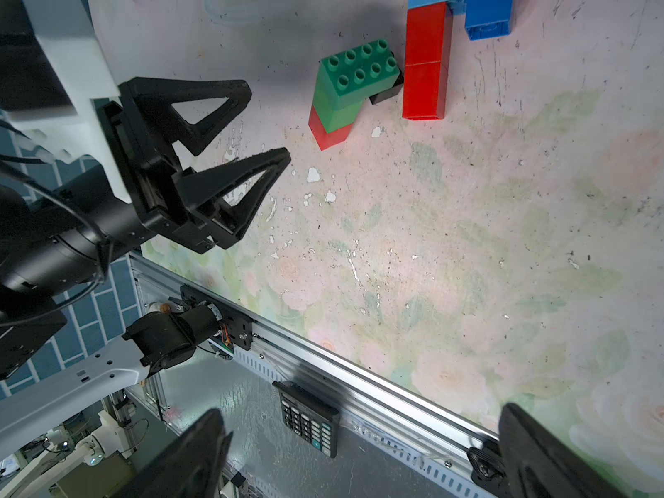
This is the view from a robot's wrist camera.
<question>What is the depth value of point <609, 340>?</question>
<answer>23.8 centimetres</answer>
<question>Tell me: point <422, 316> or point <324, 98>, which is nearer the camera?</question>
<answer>point <324, 98></answer>
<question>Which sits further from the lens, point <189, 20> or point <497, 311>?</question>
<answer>point <189, 20></answer>
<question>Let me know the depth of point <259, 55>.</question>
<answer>37.2 centimetres</answer>
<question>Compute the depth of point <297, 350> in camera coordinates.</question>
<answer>48.5 centimetres</answer>
